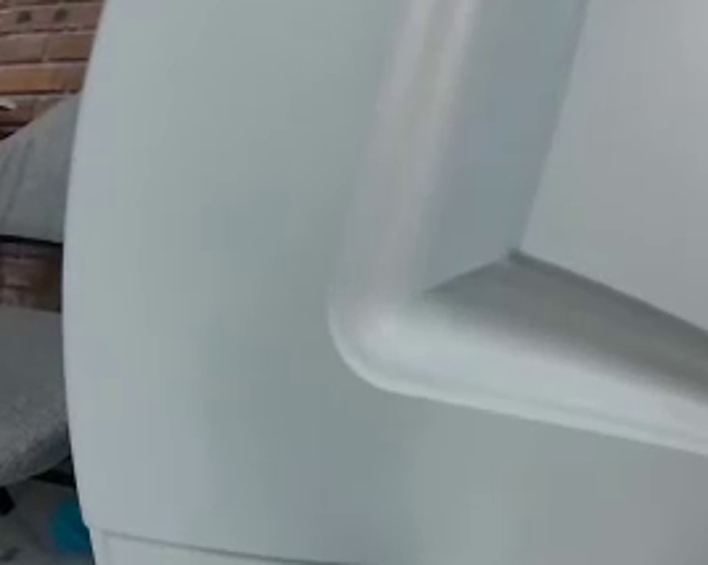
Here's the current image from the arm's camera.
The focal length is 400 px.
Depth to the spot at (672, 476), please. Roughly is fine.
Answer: 8 centimeters.
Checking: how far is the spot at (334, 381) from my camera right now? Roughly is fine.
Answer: 7 centimeters.
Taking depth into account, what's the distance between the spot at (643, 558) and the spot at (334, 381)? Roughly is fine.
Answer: 11 centimeters.
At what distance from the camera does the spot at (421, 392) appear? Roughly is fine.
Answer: 7 centimeters.
